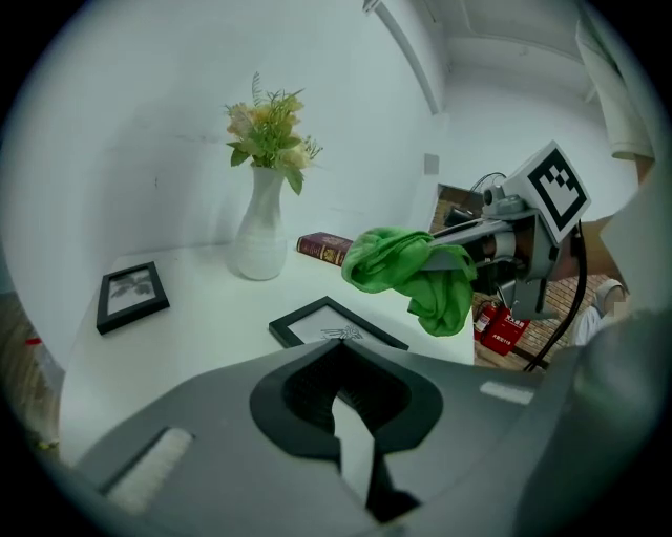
Prompt: Camera-to-spot at (407, 329) range? Give it in cm. Roughly is fine.
Response: 24 cm

Prompt: What depth does the camera see the spot at (376, 299) at? Give it in cm. Roughly is fine.
Response: 32 cm

Prompt: How far into the scene is the spot at (295, 207), counting from the camera? Give it in cm. Roughly is fine.
Response: 53 cm

Prompt: What is the depth value of the cloth at (412, 276)? Give it in cm. Roughly is fine.
Response: 15 cm

Prompt: Depth to the spot at (416, 304), please. Give it in cm. Roughly is fine.
Response: 16 cm

Prompt: Quick check: how far is the spot at (317, 171) from the cloth at (412, 276)? Give it in cm. Roughly is fine.
Response: 54 cm

